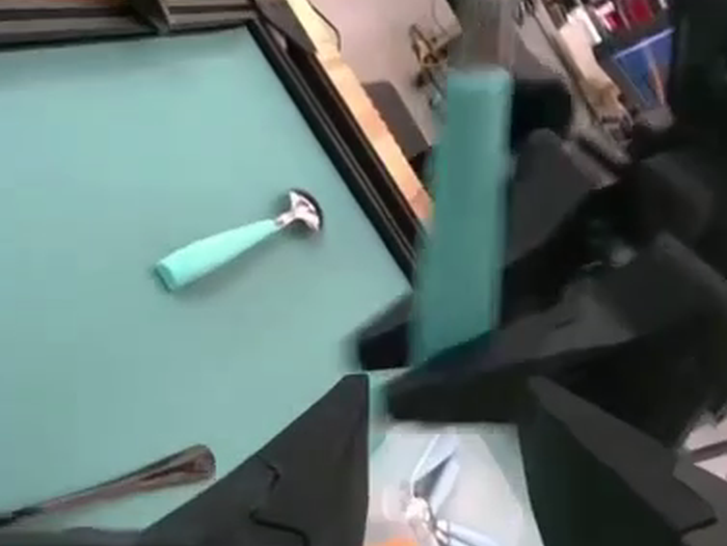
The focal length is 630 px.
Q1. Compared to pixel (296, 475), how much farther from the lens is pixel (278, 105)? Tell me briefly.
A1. Pixel (278, 105) is more remote from the camera than pixel (296, 475) by 47.0 cm.

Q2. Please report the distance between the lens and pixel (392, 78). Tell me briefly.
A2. The distance from the camera to pixel (392, 78) is 335.6 cm.

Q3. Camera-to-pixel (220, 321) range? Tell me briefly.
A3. The distance between the lens and pixel (220, 321) is 36.9 cm.

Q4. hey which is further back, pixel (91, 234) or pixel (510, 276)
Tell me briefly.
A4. In this photo, of pixel (91, 234) and pixel (510, 276), the more distant one is pixel (91, 234).

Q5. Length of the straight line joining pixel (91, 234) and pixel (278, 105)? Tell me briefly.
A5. Going straight from pixel (91, 234) to pixel (278, 105) covers 25.6 cm.

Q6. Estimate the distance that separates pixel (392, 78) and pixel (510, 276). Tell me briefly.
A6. Straight-line distance, pixel (392, 78) to pixel (510, 276): 336.5 cm.

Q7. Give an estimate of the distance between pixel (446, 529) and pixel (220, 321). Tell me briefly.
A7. Straight-line distance, pixel (446, 529) to pixel (220, 321): 22.8 cm.

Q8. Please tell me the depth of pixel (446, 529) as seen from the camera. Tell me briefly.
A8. In this image, the depth of pixel (446, 529) is roughly 44.6 cm.

